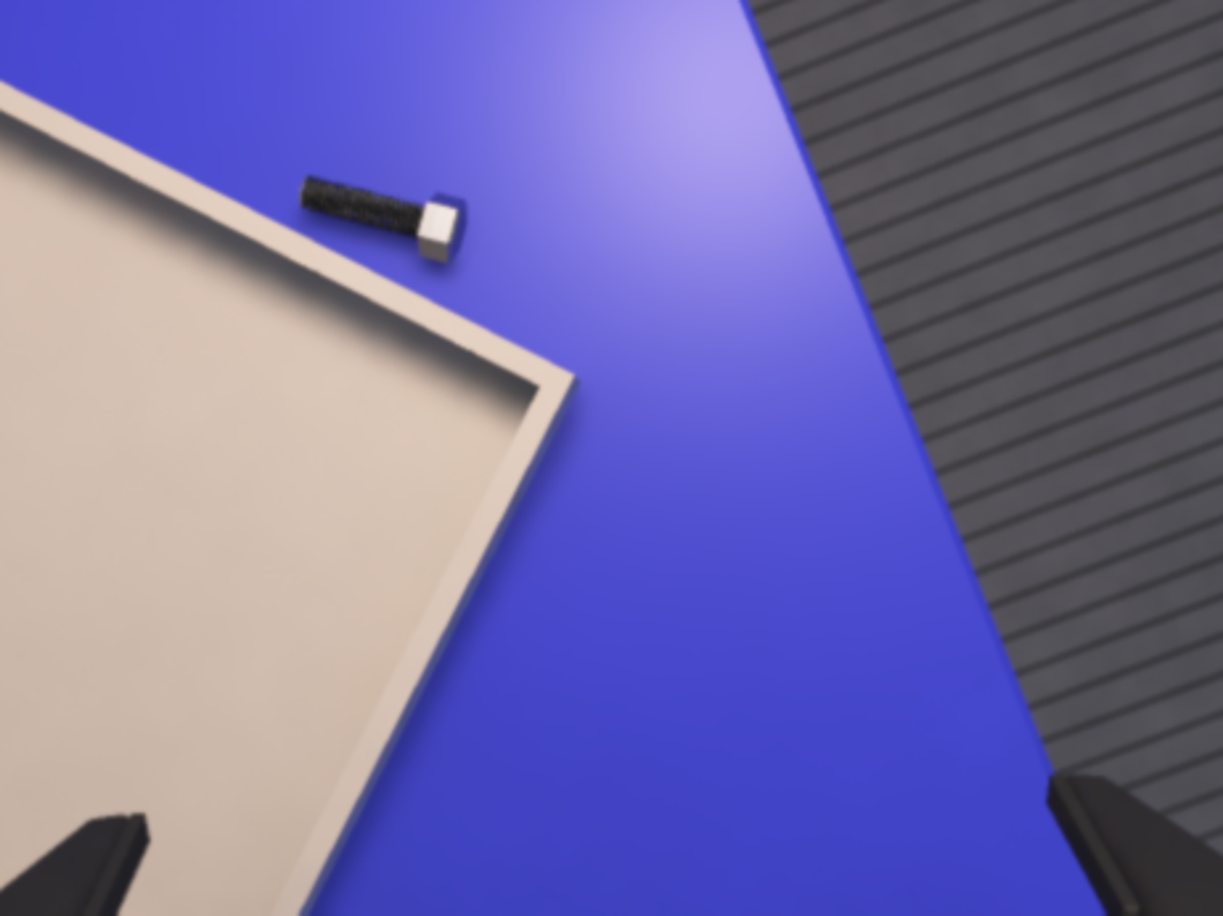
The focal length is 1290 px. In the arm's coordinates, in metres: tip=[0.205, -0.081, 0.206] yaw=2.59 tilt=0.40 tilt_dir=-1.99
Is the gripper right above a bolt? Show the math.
Bolt: at (393, 215)
Going straight down, the gripper lands at: (626, 641)
Offset right in the image ≈ -0.046 m
Offset up in the image ≈ 0.095 m
Image right, in the arm's axes = (cos(yaw), sin(yaw)) = (cos(2.59), sin(2.59)) = (-0.852, 0.524)
Image up, in the arm's axes = (-sin(yaw), cos(yaw)) = (-0.524, -0.852)
Move = offset right × image right + offset up × image up = -0.046 × (-0.852, 0.524) + 0.095 × (-0.524, -0.852) = (-0.011, -0.105) m
New position = tip + move = (0.205, -0.081) + (-0.011, -0.105) = (0.194, -0.186) m
Distance to move = √((-0.011)² + (-0.105)²) = 0.106 m
Lined up (within 0.02 m)? 0.106 ≥ 0.02, so no
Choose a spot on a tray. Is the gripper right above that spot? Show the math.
Tray: at (88, 514)
Going straight down, the gripper lands at: (626, 641)
Offset right in the image ≈ -0.118 m
Offset up in the image ≈ 0.033 m
Image right, in the arm's axes = (cos(yaw), sin(yaw)) = (cos(2.59), sin(2.59)) = (-0.852, 0.524)
Image up, in the arm's axes = (-sin(yaw), cos(yaw)) = (-0.524, -0.852)
Move = offset right × image right + offset up × image up = -0.118 × (-0.852, 0.524) + 0.033 × (-0.524, -0.852) = (0.083, -0.090) m
New position = tip + move = (0.205, -0.081) + (0.083, -0.090) = (0.288, -0.171) m
Distance to move = √(0.083² + (-0.090)²) = 0.122 m
Lined up (within 0.02 m)? 0.122 ≥ 0.02, so no
